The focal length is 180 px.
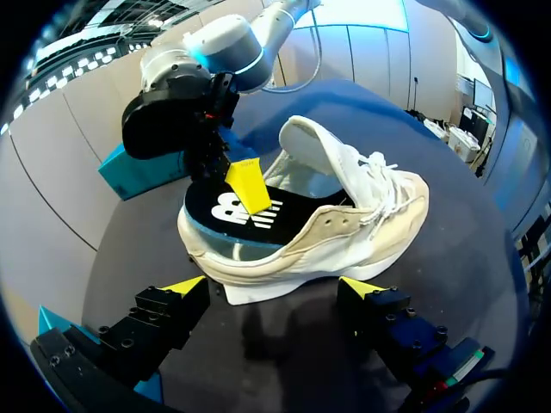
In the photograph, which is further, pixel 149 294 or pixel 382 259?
pixel 382 259

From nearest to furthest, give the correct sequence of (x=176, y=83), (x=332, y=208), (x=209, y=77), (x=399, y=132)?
1. (x=332, y=208)
2. (x=176, y=83)
3. (x=209, y=77)
4. (x=399, y=132)

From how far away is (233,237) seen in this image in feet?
0.39

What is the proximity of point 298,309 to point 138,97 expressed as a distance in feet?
0.89

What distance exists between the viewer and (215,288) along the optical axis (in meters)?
0.21

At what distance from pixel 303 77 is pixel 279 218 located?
2.20 meters

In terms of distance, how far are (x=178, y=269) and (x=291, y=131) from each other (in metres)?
0.24

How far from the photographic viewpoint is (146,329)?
0.142ft

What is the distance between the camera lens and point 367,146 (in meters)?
0.32

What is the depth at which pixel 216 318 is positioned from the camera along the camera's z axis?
0.18 metres

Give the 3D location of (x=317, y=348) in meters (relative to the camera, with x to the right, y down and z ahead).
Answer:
(0.044, 0.139, 0.143)

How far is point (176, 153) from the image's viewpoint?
350 mm

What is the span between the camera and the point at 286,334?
0.524ft

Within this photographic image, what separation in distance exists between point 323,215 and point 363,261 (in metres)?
0.08

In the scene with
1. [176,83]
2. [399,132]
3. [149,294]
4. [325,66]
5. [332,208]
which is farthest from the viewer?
[325,66]

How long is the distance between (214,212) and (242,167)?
38 mm

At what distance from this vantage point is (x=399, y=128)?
0.35 m

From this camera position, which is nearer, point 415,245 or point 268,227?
point 268,227

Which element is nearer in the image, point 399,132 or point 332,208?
point 332,208

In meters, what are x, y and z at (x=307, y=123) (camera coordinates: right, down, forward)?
(0.022, -0.058, 0.109)

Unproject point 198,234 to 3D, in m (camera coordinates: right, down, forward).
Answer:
(-0.059, 0.018, 0.134)

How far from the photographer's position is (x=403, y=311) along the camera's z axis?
61mm
